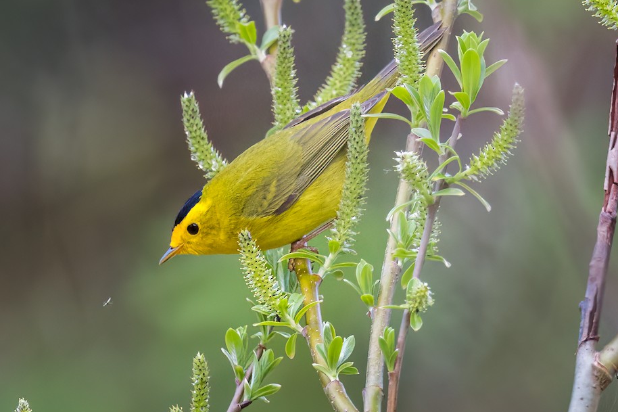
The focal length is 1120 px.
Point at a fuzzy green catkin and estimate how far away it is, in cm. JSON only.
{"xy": [352, 182], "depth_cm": 34.5}
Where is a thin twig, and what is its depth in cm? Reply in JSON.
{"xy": [406, 318], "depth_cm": 33.2}
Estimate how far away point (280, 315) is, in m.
0.354
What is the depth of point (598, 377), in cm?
30.5
